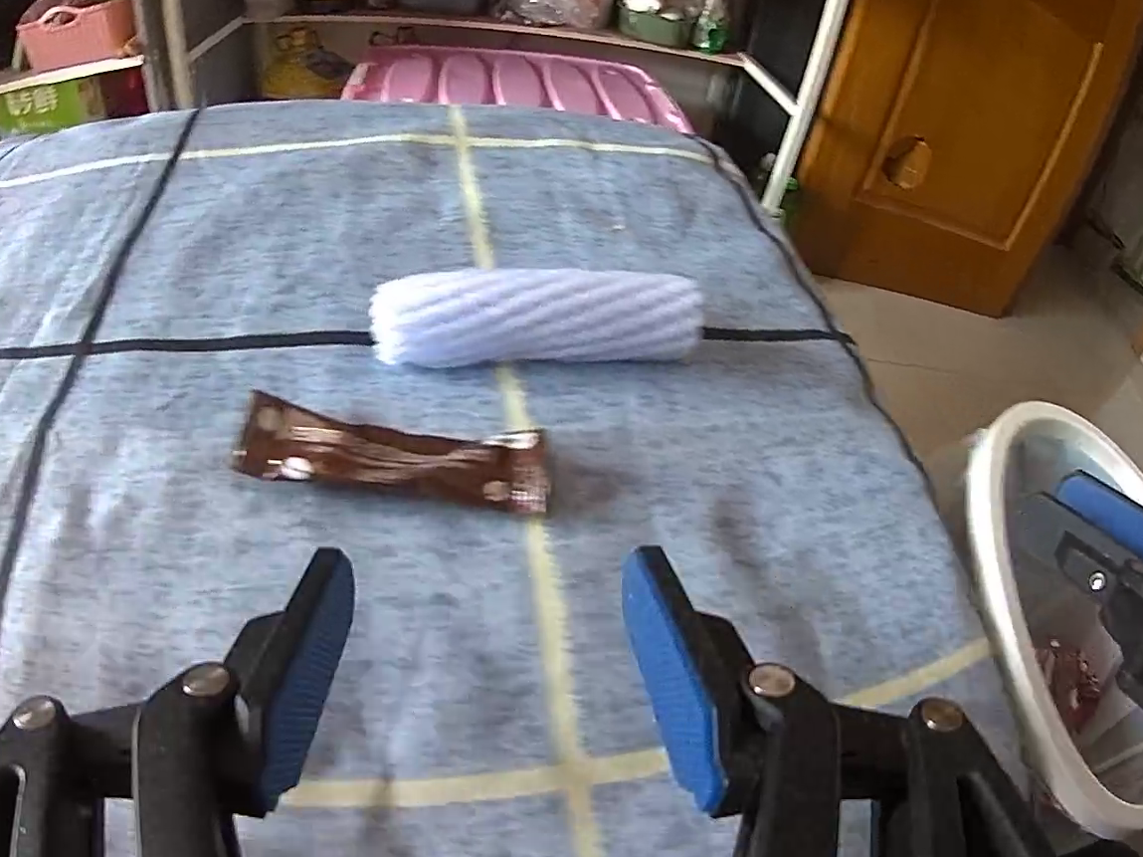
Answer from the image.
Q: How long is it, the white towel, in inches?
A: 4.5 in
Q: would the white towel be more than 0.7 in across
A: yes
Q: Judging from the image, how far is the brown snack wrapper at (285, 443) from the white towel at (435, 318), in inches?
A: 2.4 in
